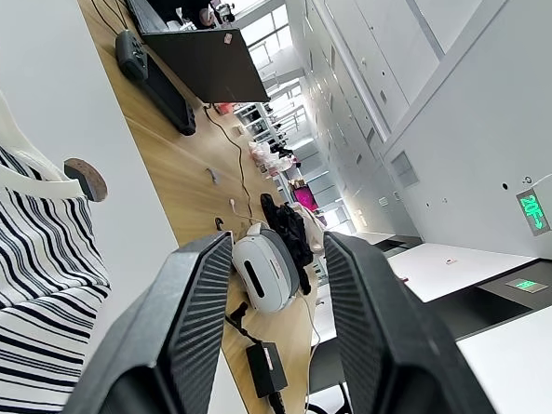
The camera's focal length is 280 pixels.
A string stretched from point (73,369) to point (102,300) would measure 6.2 cm.
The distance from the camera to point (73,369) is 20.0 cm.
The direct distance between point (231,140) and point (17,180) works out to 90.8 cm.
The distance between the lens and point (17,180) is 22.5 cm.
